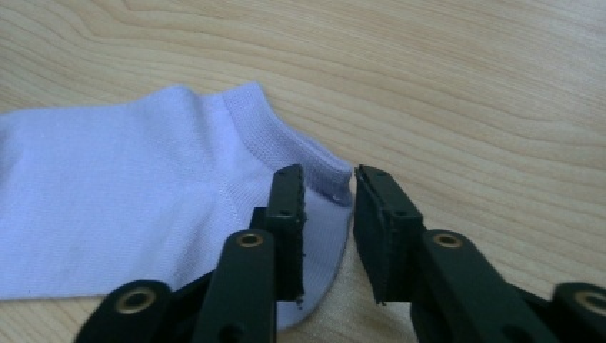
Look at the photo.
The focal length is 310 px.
Between the spot at pixel (x=179, y=243) and the spot at pixel (x=513, y=130), what's closest to the camera? Answer in a sentence.
The nearer one is the spot at pixel (x=179, y=243).

Find the depth of the spot at pixel (x=553, y=149). Tell me briefly.
About 0.118 m.

what is distance of the spot at pixel (x=19, y=267) to the camera
Tell me briefly.
About 0.105 m.

Estimate the distance between the camera and the spot at pixel (x=249, y=203). Answer in a sentence.
Its depth is about 0.095 m.

I'd like the distance from the camera to the spot at pixel (x=49, y=266). Tell me briefly.
0.105 m.

Looking at this photo, what's the depth of the spot at pixel (x=330, y=67)? Tell me briefly.
Depth: 0.144 m.

